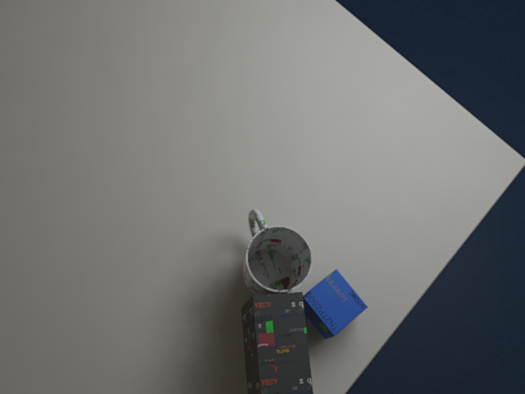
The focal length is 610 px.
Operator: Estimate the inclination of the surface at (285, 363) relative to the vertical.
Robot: 90 deg
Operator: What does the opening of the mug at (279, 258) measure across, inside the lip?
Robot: 74 mm
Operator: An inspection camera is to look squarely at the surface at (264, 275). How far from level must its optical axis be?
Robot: 90 deg
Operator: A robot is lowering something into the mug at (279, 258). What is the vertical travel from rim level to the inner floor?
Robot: 94 mm
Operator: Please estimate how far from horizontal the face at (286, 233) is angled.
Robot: 87 deg
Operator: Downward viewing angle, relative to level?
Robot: 72 deg
